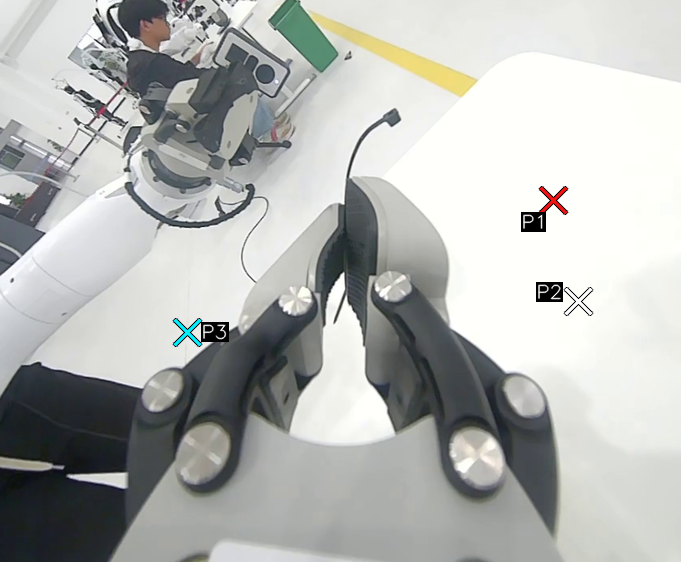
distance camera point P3 about 220.8 cm
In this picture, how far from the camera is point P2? about 30.7 cm
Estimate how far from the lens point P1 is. about 34.5 cm
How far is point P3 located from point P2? about 220.3 cm
